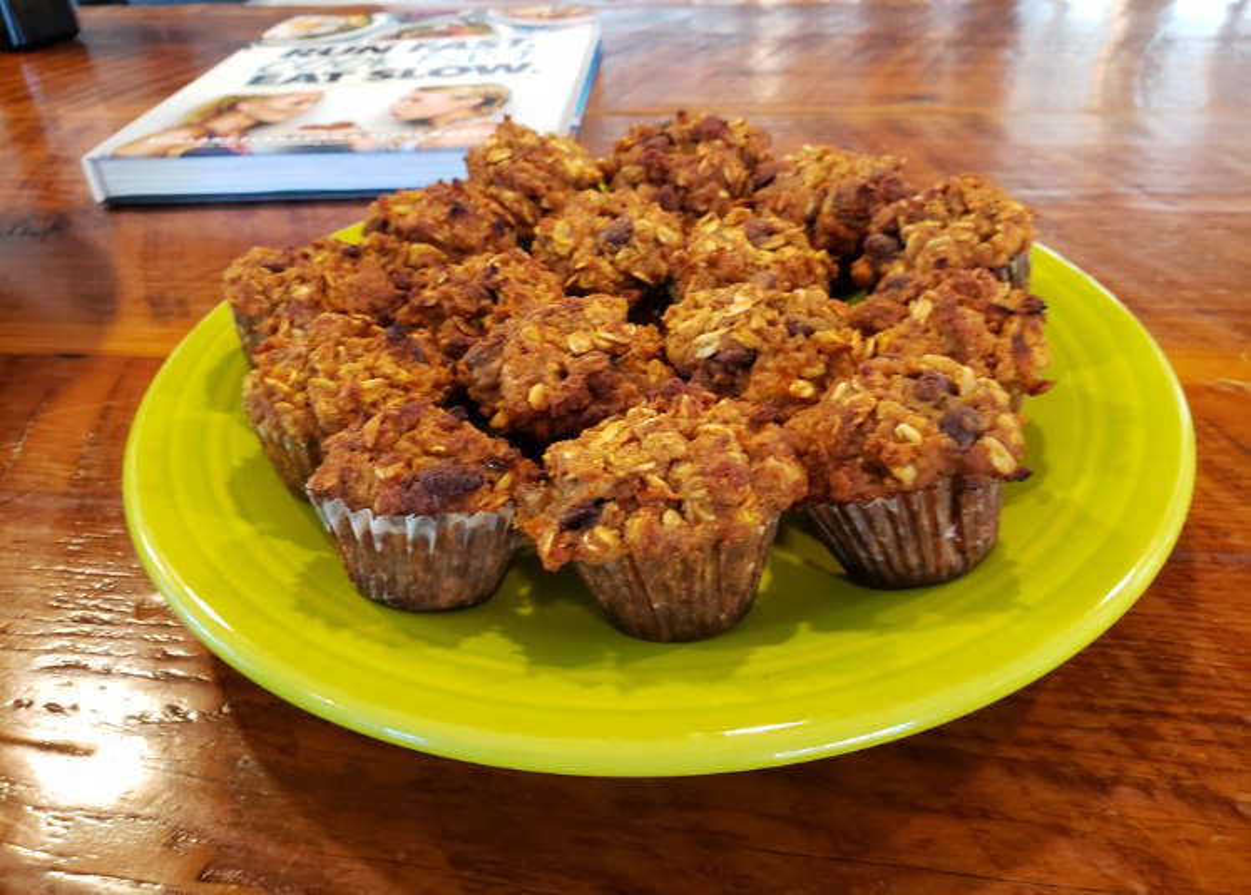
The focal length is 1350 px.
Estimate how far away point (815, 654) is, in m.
0.284
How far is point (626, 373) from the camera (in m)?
0.341
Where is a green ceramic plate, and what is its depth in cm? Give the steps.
Location: (676, 693)
Edge pixels: (174, 609), (1161, 559)
Size in the image = sqrt((1161 - 174)**2 + (609 - 559)**2) = 988 px
Actual size ~ 21.8 cm
Distance = focal length * actual size / size in the image = 1350 * 21.8 / 988 = 29.8 cm
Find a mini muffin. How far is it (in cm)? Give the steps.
Location: (666, 511)
Edge pixels: (546, 567), (793, 454)
Size in the image = sqrt((793 - 546)**2 + (567 - 454)**2) = 272 px
Actual size ~ 5.9 cm
Distance = focal length * actual size / size in the image = 1350 * 5.9 / 272 = 29.3 cm
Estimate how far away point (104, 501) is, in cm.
38.7
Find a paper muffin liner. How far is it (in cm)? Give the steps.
Location: (681, 589)
Edge pixels: (599, 604), (763, 571)
Size in the image = sqrt((763 - 599)**2 + (604 - 571)**2) = 167 px
Actual size ~ 3.7 cm
Distance = focal length * actual size / size in the image = 1350 * 3.7 / 167 = 29.9 cm
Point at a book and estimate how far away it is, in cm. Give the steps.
Location: (353, 107)
Edge pixels: (87, 168), (594, 47)
Size in the image = sqrt((594 - 87)**2 + (168 - 47)**2) = 521 px
Actual size ~ 23.2 cm
Distance = focal length * actual size / size in the image = 1350 * 23.2 / 521 = 60.1 cm
